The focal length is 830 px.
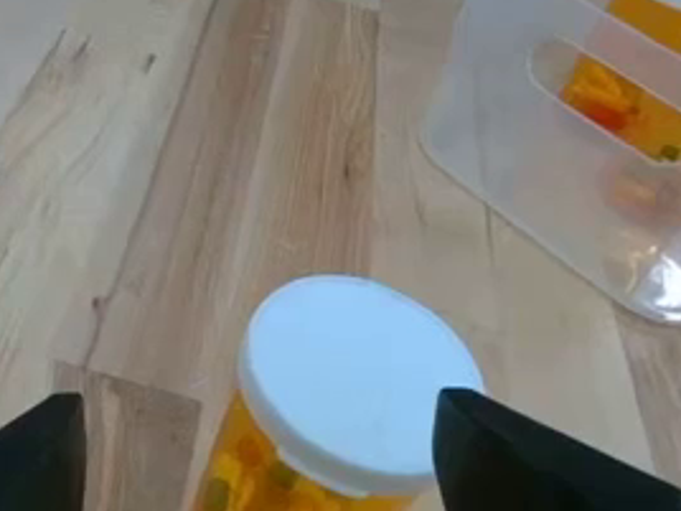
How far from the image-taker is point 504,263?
0.31 meters

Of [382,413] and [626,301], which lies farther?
[626,301]

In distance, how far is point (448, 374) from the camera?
16.2cm

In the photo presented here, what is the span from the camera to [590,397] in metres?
0.27

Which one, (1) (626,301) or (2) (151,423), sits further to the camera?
(1) (626,301)

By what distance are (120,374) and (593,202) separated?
0.573 ft

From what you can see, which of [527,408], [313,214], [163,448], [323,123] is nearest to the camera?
[163,448]

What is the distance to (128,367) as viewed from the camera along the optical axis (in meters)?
0.22

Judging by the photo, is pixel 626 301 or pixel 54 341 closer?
pixel 54 341

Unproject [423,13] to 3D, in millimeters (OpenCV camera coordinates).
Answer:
(40, -123, 439)

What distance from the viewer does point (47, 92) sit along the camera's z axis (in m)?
0.29

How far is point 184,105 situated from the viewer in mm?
315

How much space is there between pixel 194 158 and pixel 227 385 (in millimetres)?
99

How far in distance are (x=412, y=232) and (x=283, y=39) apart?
12.6 centimetres

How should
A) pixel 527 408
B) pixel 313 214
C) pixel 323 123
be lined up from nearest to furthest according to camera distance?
pixel 527 408 → pixel 313 214 → pixel 323 123

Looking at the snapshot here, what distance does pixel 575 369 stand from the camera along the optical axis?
0.28 meters

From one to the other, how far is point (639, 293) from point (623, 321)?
11mm

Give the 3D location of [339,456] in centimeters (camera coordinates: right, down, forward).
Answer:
(-0.1, 3.4, 14.0)

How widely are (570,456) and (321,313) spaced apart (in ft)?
0.26

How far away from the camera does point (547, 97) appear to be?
0.969 feet

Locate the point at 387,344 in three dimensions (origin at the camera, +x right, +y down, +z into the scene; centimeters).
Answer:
(0.8, 1.7, 16.3)

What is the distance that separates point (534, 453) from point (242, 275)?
18.2 centimetres

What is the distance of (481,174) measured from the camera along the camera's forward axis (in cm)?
32.8
